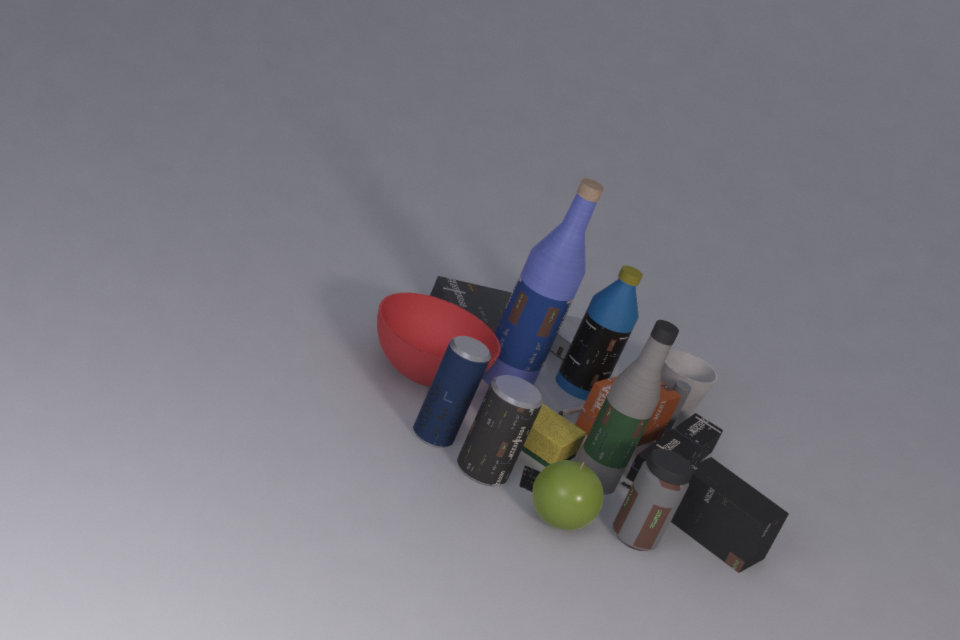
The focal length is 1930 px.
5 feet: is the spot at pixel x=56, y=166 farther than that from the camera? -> yes
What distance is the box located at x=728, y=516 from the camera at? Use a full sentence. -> In camera coordinates, the box located at x=728, y=516 has a depth of 8 feet.
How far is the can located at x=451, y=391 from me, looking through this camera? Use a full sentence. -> Relative to the camera, the can located at x=451, y=391 sits at a depth of 8 feet.
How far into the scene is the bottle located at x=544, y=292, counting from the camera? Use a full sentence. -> Seen from the camera, the bottle located at x=544, y=292 lies at a depth of 8 feet.
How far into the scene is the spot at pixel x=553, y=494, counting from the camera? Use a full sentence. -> In camera coordinates, the spot at pixel x=553, y=494 has a depth of 7 feet.
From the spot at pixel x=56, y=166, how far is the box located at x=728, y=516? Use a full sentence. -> The Euclidean distance from the spot at pixel x=56, y=166 to the box located at x=728, y=516 measures 3 feet.
